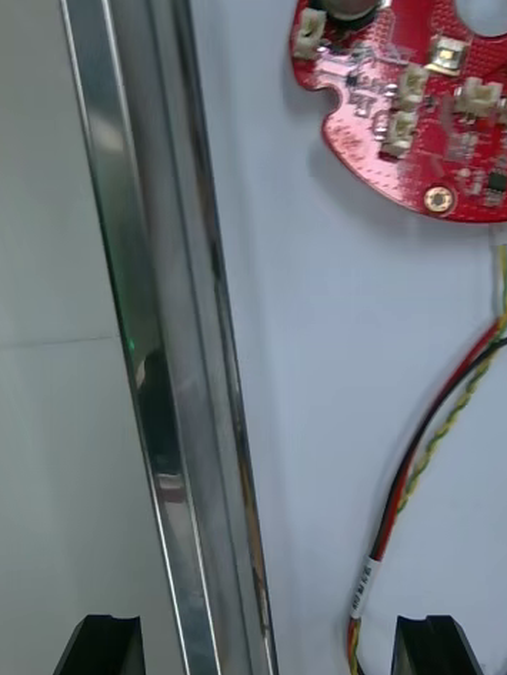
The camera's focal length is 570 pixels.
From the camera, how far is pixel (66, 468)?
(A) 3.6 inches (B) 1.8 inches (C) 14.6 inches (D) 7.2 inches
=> D
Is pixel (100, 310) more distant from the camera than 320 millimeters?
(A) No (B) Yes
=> A
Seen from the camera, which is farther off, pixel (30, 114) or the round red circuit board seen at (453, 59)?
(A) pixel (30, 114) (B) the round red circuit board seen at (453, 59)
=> A
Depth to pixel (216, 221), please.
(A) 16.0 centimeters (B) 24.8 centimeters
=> A
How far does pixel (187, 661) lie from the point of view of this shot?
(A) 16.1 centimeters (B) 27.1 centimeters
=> A
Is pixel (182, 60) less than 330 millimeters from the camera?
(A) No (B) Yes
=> B
